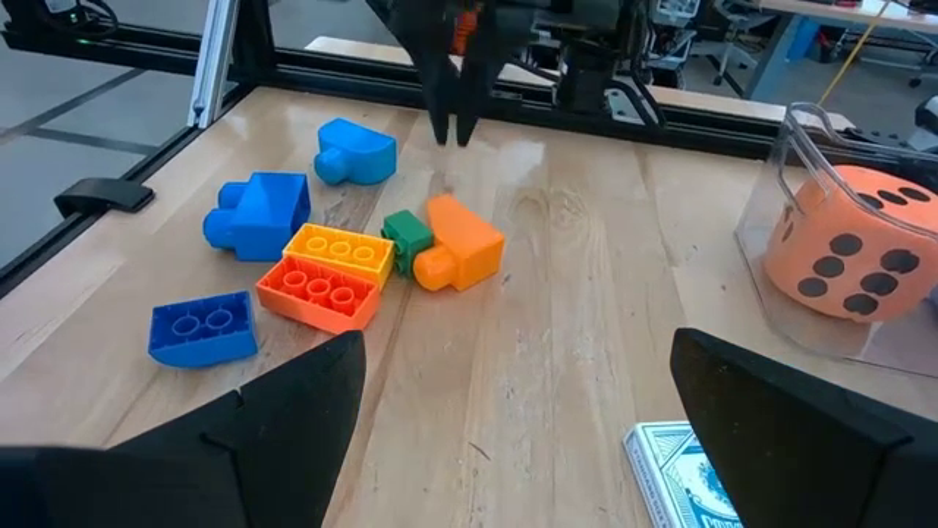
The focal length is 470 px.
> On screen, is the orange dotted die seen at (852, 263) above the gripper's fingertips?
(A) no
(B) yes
B
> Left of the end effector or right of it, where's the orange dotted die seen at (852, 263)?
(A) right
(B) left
A
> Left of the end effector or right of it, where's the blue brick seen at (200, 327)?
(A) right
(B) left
B
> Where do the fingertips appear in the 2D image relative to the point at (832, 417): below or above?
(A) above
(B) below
A
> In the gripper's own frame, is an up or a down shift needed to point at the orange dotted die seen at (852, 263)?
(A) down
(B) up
A
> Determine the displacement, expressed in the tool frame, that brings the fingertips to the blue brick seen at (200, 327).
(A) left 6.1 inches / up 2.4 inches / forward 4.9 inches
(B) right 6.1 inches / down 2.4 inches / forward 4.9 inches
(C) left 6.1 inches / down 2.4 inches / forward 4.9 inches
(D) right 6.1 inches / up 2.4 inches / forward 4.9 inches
C
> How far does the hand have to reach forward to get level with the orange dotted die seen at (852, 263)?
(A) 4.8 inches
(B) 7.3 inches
B
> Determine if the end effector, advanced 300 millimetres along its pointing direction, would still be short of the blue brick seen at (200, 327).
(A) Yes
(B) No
B
